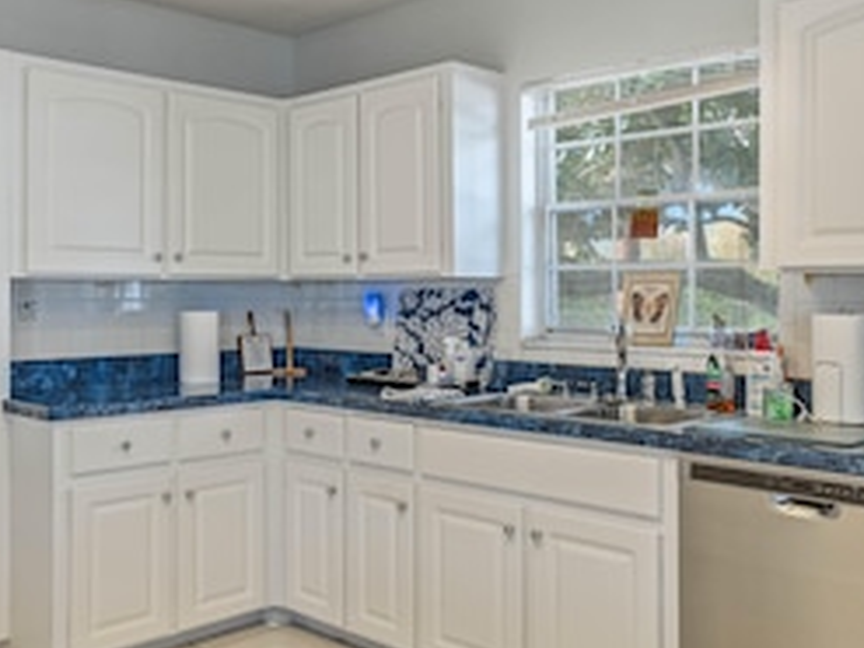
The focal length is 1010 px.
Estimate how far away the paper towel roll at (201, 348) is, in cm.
413.3
